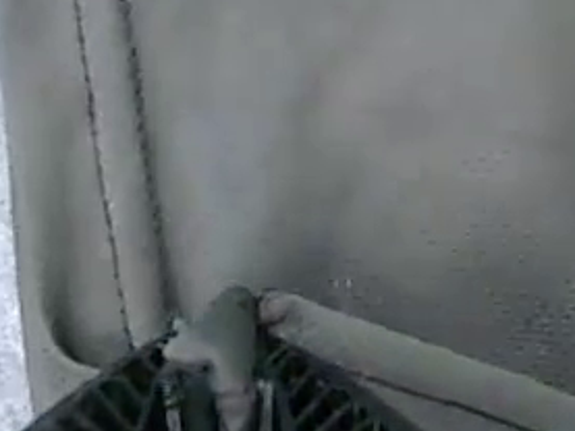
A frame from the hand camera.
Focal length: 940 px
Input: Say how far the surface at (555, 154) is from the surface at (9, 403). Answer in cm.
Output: 8.8 centimetres
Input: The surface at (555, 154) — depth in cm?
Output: 12.9 centimetres
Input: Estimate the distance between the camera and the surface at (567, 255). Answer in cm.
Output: 13.1 centimetres
